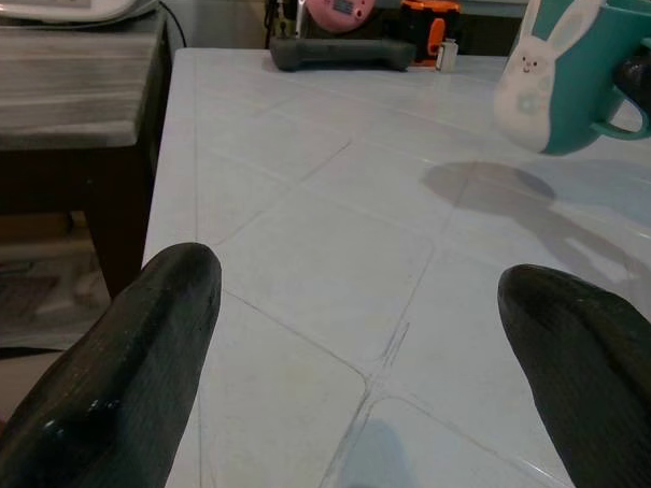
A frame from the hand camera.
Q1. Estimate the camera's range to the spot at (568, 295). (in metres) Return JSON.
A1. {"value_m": 0.080}

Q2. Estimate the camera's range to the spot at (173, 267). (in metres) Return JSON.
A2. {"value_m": 0.084}

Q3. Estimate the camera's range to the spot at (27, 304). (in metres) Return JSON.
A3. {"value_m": 0.843}

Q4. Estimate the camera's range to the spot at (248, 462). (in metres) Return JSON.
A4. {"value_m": 0.151}

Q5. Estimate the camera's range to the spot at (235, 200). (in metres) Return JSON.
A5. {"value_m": 0.292}

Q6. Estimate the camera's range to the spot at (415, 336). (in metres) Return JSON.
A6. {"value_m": 0.205}

